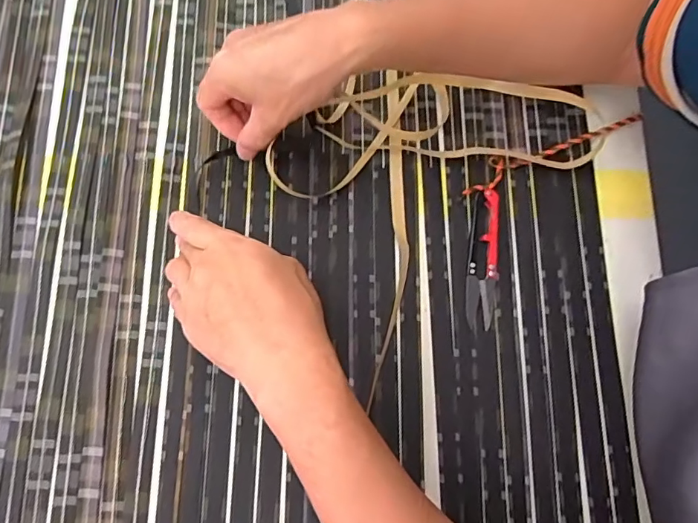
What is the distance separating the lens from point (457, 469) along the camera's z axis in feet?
1.13

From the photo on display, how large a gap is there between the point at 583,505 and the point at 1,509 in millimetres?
400

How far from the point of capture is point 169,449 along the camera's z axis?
1.103 ft

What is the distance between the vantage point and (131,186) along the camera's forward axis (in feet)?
1.25

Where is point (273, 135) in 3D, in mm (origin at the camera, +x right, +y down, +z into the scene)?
(-55, -90, 350)

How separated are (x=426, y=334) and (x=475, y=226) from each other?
0.09m

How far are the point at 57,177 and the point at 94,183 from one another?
29 mm

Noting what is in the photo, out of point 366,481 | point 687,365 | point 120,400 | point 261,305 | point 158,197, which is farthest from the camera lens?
point 158,197

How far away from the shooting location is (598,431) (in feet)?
1.18

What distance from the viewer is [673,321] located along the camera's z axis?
0.32 metres

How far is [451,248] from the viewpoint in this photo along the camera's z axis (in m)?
0.38

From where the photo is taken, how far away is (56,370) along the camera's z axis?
0.34 m

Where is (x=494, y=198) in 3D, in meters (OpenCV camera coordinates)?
(0.110, -0.048, 0.389)

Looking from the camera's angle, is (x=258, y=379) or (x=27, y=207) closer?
(x=258, y=379)

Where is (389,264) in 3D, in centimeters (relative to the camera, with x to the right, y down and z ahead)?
(3.0, 0.3, 38.0)

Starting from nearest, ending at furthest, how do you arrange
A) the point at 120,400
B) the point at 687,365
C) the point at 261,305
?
the point at 261,305 < the point at 687,365 < the point at 120,400

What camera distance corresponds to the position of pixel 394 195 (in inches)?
15.47

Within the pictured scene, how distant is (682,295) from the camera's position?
31.2cm

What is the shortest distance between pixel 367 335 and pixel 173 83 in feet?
0.86

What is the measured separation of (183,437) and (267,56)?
0.866 feet

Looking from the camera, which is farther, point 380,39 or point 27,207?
point 27,207

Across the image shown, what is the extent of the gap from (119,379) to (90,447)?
0.164 feet
